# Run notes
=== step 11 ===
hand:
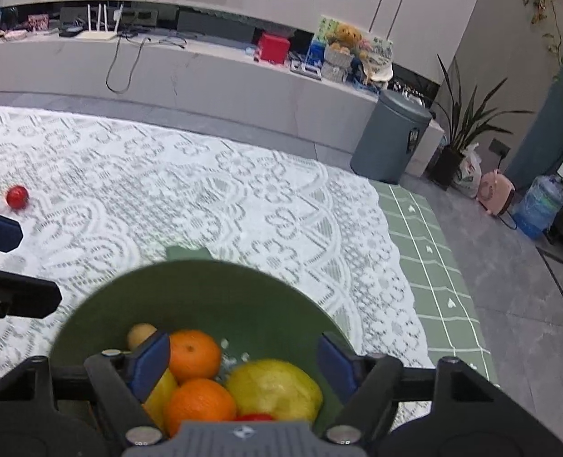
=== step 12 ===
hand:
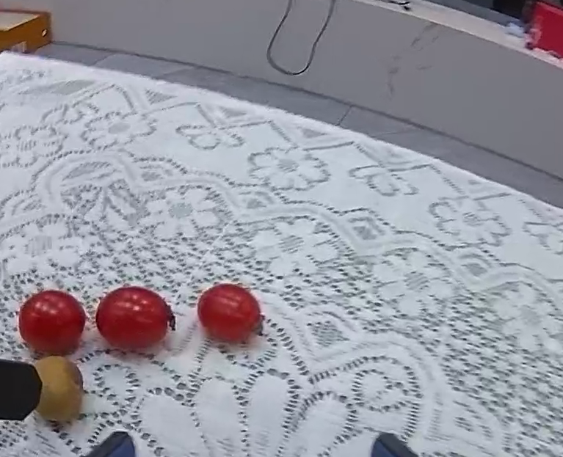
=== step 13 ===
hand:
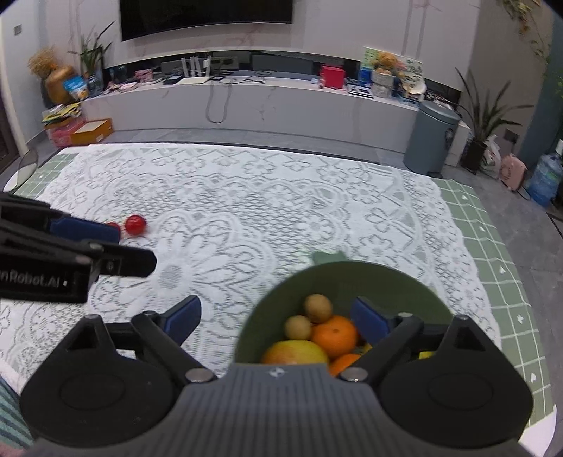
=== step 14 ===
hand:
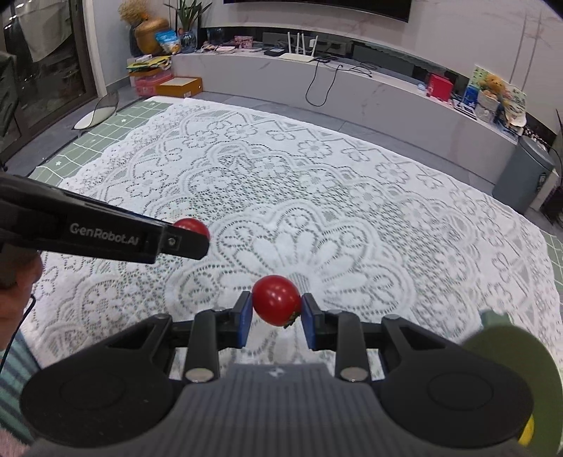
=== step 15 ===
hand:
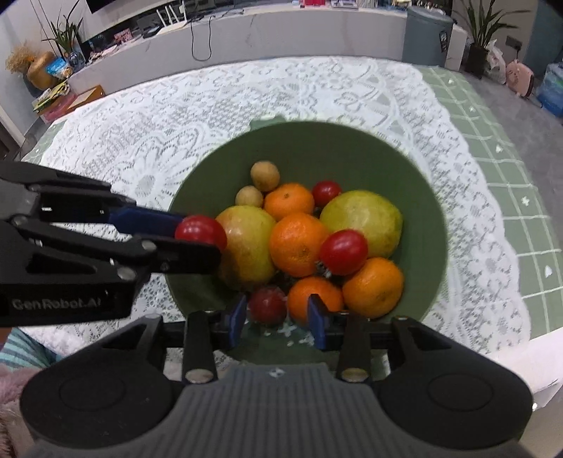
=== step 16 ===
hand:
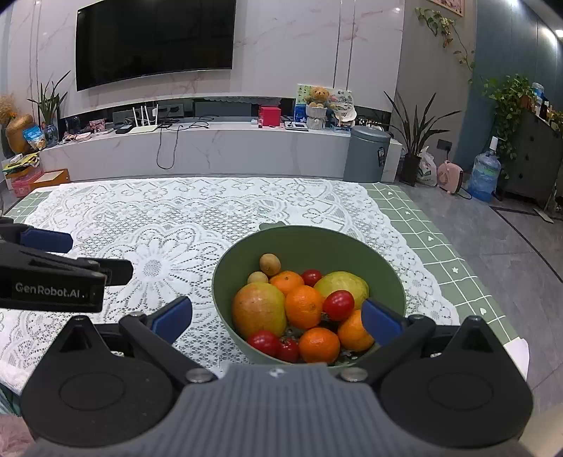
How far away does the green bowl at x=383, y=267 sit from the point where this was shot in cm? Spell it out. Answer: Twenty-nine centimetres
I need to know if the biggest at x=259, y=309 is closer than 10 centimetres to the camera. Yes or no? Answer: No
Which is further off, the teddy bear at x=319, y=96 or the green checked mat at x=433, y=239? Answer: The teddy bear
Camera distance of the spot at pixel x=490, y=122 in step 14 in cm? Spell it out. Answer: One hundred four centimetres
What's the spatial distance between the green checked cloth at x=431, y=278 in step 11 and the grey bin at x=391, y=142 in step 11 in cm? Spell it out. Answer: One hundred six centimetres
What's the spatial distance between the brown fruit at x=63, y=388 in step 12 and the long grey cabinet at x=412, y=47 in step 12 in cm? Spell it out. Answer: One hundred thirty-six centimetres
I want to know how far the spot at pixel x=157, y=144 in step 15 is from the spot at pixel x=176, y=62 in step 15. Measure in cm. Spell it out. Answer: One hundred forty-four centimetres
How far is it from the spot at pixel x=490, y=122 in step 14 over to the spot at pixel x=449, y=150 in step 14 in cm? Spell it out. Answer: Thirty-five centimetres
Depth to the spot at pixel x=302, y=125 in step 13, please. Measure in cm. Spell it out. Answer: One hundred forty-eight centimetres
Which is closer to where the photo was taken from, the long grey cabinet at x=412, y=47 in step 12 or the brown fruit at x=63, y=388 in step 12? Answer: The brown fruit
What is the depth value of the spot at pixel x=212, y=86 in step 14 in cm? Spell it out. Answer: One hundred sixty-four centimetres
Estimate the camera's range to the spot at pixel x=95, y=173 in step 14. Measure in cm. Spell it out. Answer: Thirty-eight centimetres
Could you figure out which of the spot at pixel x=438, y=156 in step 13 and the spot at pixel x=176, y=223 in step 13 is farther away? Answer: The spot at pixel x=438, y=156 in step 13
